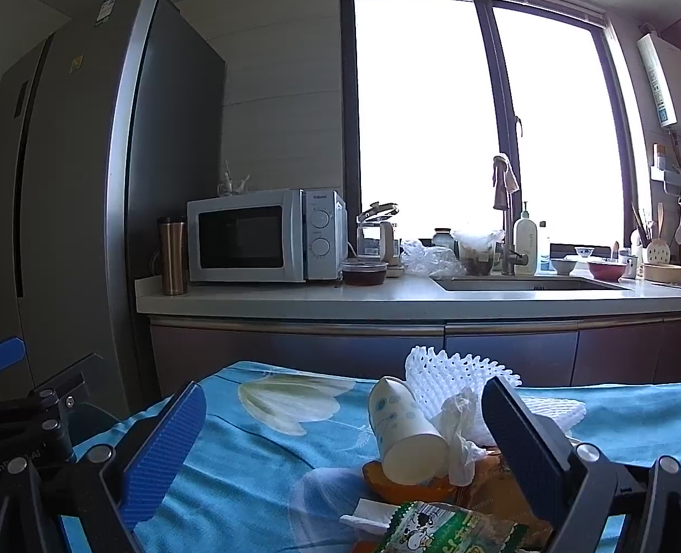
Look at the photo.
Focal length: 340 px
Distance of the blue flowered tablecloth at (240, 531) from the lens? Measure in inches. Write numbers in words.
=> eight inches
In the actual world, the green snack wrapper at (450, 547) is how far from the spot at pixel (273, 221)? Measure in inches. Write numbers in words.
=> thirty-three inches
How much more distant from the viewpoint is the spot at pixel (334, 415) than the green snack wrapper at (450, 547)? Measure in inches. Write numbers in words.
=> ten inches
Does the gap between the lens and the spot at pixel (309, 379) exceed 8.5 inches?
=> yes
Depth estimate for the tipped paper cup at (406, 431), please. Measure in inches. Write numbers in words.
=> nine inches
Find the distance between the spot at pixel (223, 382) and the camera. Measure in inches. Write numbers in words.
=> nineteen inches
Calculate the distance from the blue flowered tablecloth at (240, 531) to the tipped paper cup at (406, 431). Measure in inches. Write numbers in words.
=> six inches
